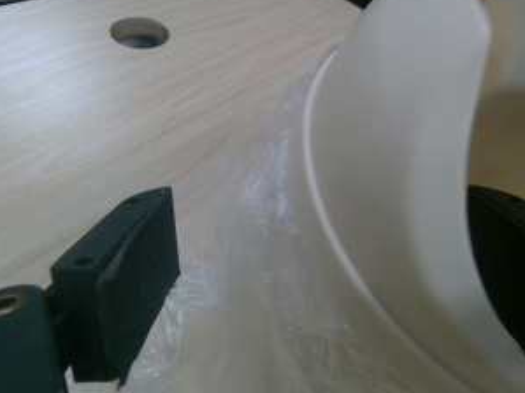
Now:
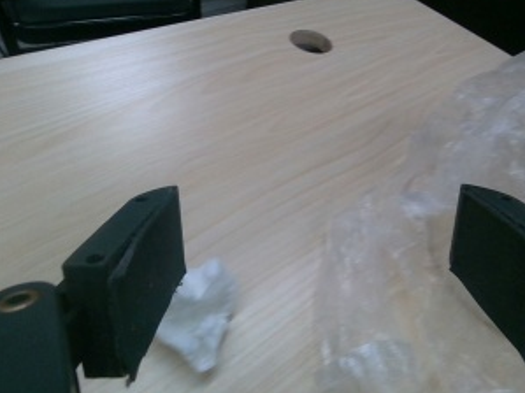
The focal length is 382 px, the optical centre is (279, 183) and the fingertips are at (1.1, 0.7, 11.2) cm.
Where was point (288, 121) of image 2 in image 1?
[78, 152]
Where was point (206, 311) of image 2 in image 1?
out of view
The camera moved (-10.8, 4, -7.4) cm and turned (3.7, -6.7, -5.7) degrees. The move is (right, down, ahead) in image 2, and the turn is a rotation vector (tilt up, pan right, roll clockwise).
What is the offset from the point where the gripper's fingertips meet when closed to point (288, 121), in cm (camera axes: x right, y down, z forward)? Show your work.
In image 1: (78, 152)
Lens distortion: small
With the camera's turn undone = (78, 152) rotated by (-3.7, 6.7, 5.7) degrees = (135, 161)
Disparity in x = 135 - 288 = -153 px
Pixels from centre = 135 - 279 = -144 px
Depth = (focal length × move right - pixels from centre × move ahead) / disparity = (382 × (-10.8) - (-144) × (-7.4)) / (-153) = (-4125.6 - 1065.6) / (-153) = -5191.2 / (-153) = 33.9 cm
Right of the camera = (x - centre x) × depth / focal length = (288 - 279) × 33.9 / 382 = 0.8 cm
Down from the camera = (y - centre y) × depth / focal length = (121 - 183) × 33.9 / 382 = -5.5 cm
From the fingertips = (right, down, depth) - fingertips = (0.8, -5.5, 33.9) - (1.1, 0.7, 11.2) = (-0.3, -6.2, 22.7) cm
Would closing now pinch that exact spot? no
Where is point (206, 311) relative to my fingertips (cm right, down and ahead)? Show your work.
In image 1: out of view, so can't triangulate
Depth ≈ 19.0 cm
Right of the camera = (x - centre x) × depth / focal length = (206 - 279) × 19.0 / 382 = -3.6 cm
Down from the camera = (y - centre y) × depth / focal length = (311 - 183) × 19.0 / 382 = 6.4 cm
From the fingertips = (right, down, depth) - fingertips = (-3.6, 6.4, 19.0) - (1.1, 0.7, 11.2) = (-4.7, 5.7, 7.8) cm
Would closing now pinch that exact spot? no
